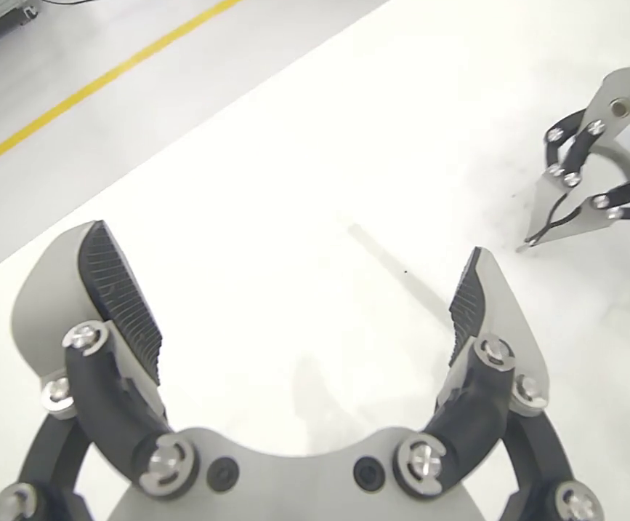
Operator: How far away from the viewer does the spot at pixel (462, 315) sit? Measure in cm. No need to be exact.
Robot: about 12 centimetres
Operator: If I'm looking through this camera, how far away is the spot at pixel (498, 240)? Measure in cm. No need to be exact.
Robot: about 32 centimetres
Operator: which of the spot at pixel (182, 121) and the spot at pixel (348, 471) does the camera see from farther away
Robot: the spot at pixel (182, 121)
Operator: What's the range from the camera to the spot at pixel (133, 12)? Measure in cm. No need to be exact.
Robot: about 190 centimetres
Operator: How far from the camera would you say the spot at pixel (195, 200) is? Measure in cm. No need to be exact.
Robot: about 39 centimetres
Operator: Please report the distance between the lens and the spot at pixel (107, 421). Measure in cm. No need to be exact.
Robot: about 7 centimetres
